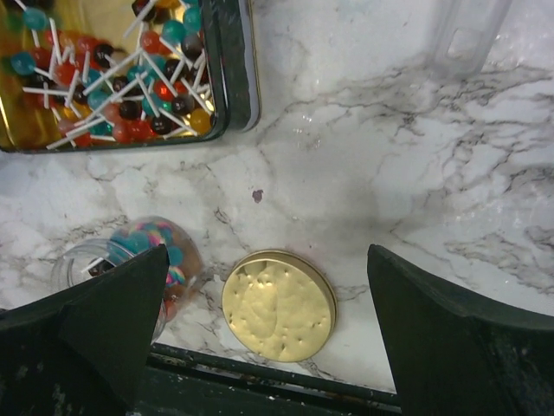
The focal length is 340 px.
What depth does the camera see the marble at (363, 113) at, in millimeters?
About 195 mm.
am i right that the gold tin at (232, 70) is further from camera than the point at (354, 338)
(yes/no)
no
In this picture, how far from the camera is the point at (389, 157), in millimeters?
About 197 mm from the camera.
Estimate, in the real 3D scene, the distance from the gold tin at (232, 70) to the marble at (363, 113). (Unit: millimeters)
77 mm or so.
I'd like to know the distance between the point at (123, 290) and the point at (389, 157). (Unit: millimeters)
It's about 155 mm.
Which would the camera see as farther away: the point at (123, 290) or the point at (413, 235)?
The point at (413, 235) is deeper.
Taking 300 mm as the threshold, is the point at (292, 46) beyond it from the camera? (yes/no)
no
